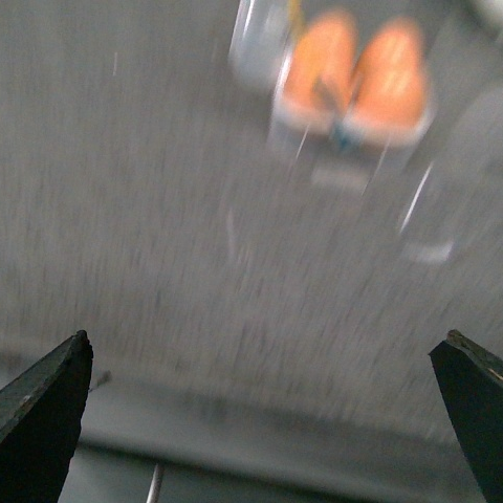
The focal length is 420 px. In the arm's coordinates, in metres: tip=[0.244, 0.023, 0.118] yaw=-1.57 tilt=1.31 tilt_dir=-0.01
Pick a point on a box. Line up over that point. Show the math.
Box: pixel (343, 135)
Going straight down, the gripper lands at: (234, 464)
Gap right in the image ≈ 0.065 m
Gap up in the image ≈ 0.175 m
Image right, in the arm's axes = (cos(yaw), sin(yaw)) = (cos(-1.57), sin(-1.57)) = (0.001, -1.000)
Image up, in the arm's axes = (-sin(yaw), cos(yaw)) = (1.000, 0.001)
Move = gap right · image right + gap up · image up = 0.065 · (0.001, -1.000) + 0.175 · (1.000, 0.001) = (0.175, -0.065) m
Target = tip + move = (0.244, 0.023) + (0.175, -0.065) = (0.419, -0.042) m
Length of the move = √(0.175² + (-0.065)²) = 0.187 m
Lined up before moving (within 0.02 m)? 0.187 ≥ 0.02, so no
